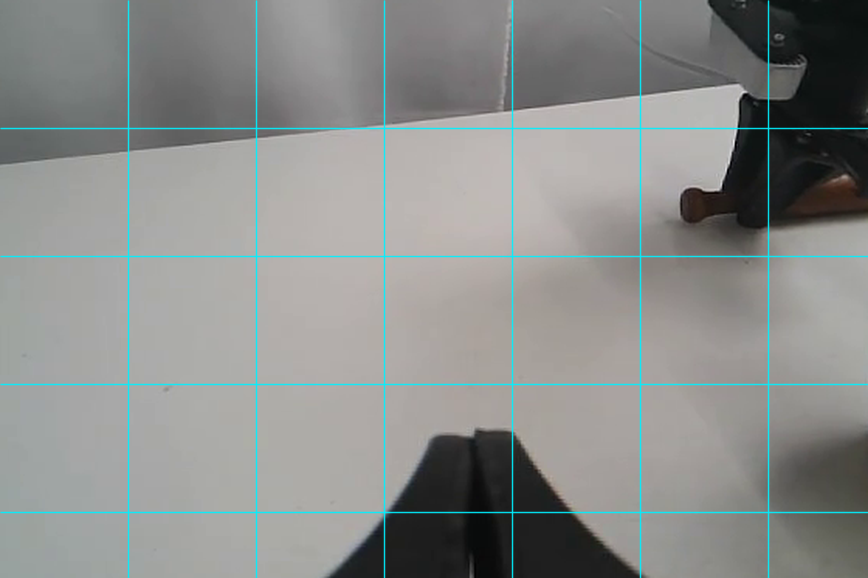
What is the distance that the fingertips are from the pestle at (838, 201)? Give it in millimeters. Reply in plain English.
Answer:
That's about 447 mm.
